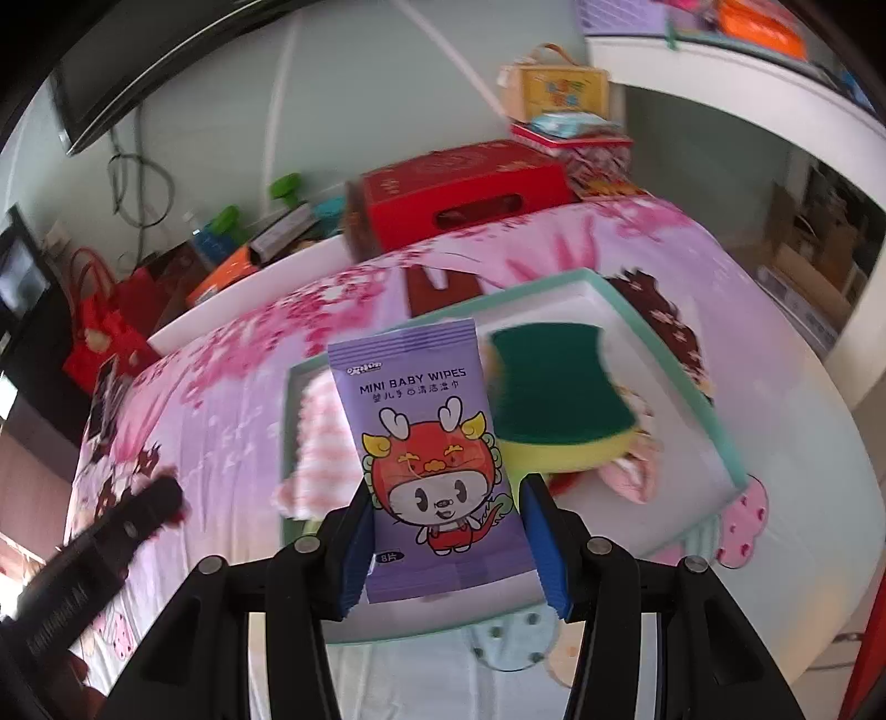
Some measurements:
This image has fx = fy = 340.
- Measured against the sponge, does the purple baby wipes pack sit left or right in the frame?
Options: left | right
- left
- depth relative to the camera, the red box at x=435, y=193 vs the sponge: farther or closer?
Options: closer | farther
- farther
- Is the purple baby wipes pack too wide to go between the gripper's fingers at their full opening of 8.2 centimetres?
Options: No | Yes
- No
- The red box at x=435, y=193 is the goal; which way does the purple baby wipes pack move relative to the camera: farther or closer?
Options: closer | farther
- farther
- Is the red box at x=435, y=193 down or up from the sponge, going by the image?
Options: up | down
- up
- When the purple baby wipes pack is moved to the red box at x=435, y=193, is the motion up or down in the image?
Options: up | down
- up
